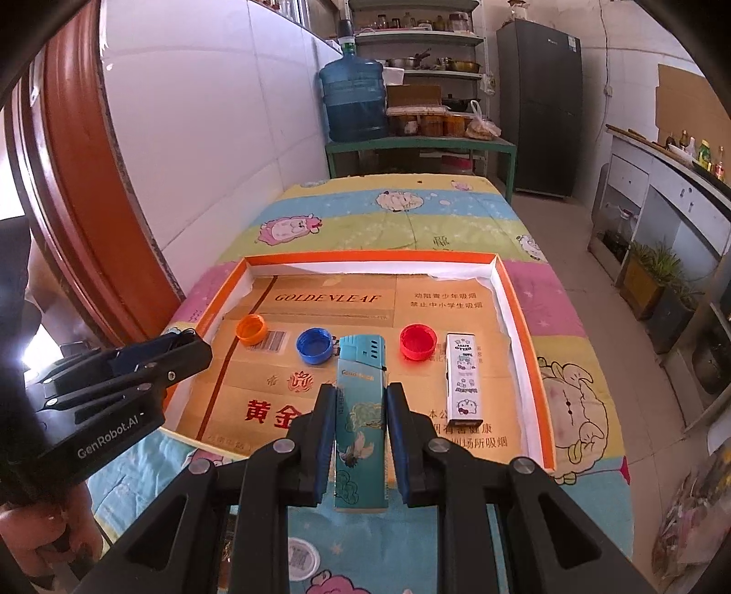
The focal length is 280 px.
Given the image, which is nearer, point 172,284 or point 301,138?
point 172,284

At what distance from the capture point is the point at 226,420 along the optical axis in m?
0.203

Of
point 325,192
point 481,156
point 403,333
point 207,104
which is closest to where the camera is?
point 403,333

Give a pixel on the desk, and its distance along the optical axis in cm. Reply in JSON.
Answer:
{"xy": [411, 220], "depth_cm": 41.5}

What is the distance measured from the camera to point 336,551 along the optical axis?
0.130 m

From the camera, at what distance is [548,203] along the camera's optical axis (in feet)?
5.519

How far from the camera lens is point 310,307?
0.287m

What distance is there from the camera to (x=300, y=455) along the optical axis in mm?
74

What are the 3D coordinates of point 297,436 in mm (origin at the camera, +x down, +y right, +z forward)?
(38, -21, 84)

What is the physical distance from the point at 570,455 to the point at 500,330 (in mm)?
131

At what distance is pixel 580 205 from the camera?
1.673 meters

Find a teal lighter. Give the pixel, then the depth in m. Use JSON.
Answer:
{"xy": [361, 411], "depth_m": 0.115}

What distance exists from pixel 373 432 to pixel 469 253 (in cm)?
23.4

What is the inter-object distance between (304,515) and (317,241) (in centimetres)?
35.0

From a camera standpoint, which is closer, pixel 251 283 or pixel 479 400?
pixel 479 400

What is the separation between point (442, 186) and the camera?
1.741 ft

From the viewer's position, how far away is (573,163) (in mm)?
1489

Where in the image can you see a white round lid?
(299,559)

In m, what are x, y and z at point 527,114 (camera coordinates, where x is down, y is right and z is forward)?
(-1.452, 1.164, 1.332)

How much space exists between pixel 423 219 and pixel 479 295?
7.80 inches
